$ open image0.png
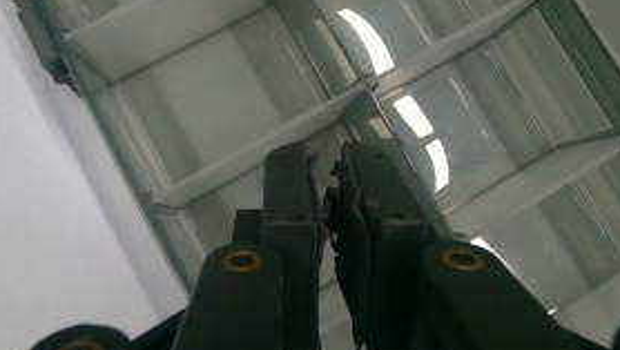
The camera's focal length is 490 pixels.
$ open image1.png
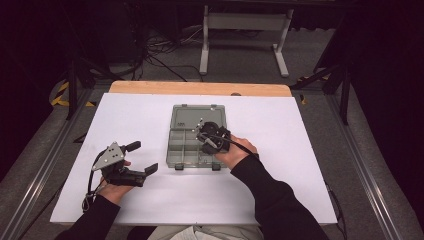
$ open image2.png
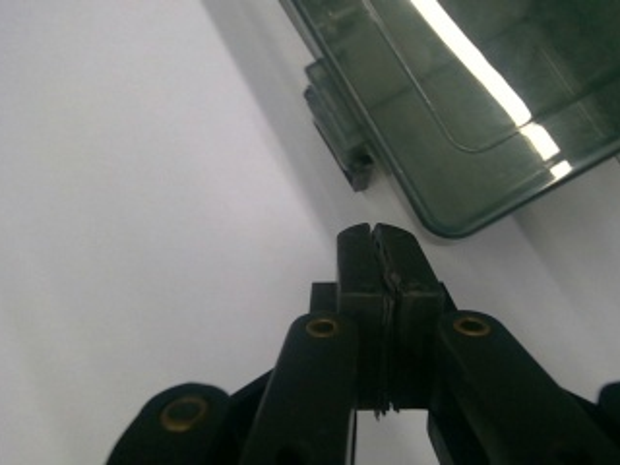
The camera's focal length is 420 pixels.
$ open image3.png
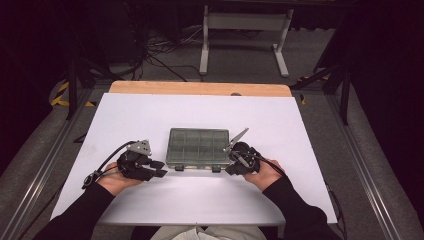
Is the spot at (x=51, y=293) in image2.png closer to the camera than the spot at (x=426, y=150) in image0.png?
Yes.
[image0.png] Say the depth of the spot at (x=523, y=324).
Around 5.8 centimetres.
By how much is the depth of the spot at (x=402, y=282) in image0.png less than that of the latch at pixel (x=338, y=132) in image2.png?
2.9 centimetres.
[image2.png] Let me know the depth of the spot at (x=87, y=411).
Around 14.4 centimetres.
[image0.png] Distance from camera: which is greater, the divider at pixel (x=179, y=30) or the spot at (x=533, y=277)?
The spot at (x=533, y=277).
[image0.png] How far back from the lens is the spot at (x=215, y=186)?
Around 15.6 centimetres.
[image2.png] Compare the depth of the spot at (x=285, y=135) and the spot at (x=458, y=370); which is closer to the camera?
The spot at (x=458, y=370).
